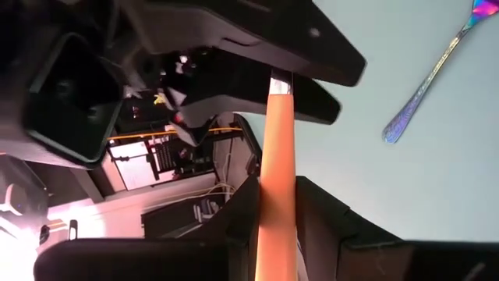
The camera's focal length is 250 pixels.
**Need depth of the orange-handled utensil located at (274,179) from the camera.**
9.4 centimetres

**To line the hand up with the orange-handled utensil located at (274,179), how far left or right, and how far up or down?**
Left: 0.2 centimetres and up: 1.1 centimetres

